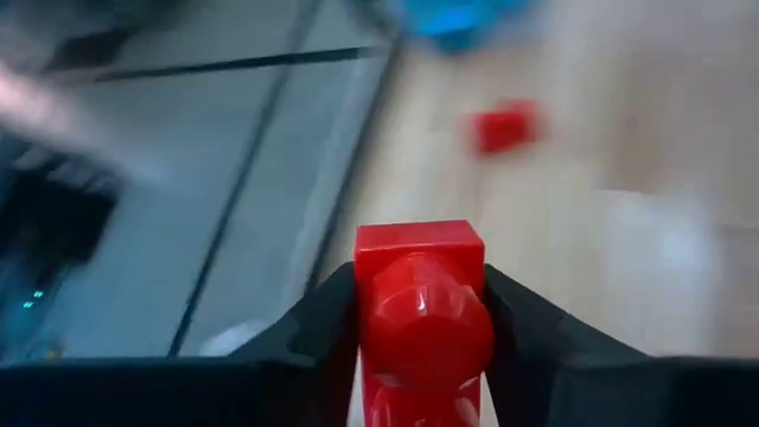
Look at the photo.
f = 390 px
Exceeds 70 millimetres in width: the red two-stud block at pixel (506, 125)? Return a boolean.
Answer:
False
